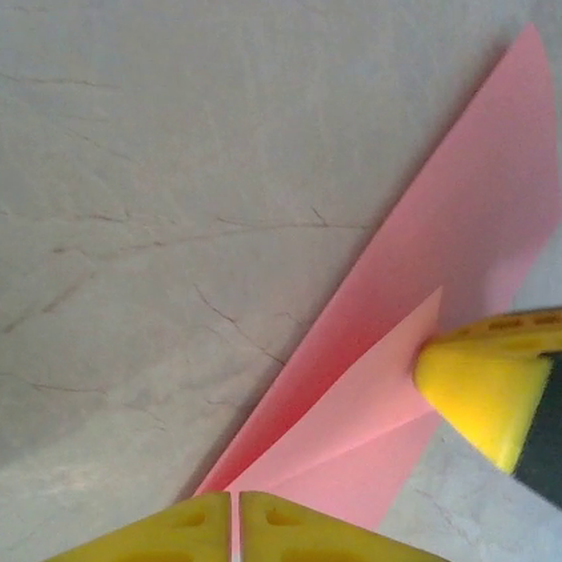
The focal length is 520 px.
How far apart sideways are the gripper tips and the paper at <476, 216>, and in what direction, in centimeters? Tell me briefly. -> Lining my fingers up with the paper at <476, 216> takes a sideways move of 9.2cm right.
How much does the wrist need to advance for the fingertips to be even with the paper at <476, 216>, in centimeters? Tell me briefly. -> The paper at <476, 216> lies ahead of the gripper tips, along the gripper axis, by 12.5cm.
